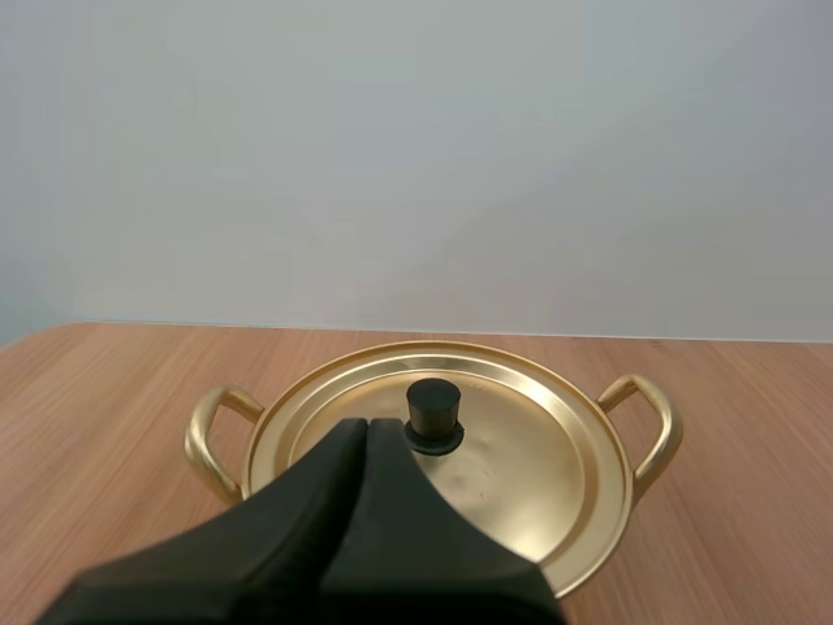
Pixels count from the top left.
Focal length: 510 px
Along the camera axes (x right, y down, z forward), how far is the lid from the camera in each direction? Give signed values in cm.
(4.8, 7.0, 21.8)
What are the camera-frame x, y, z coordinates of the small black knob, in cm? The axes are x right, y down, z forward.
(0.3, 5.1, 21.8)
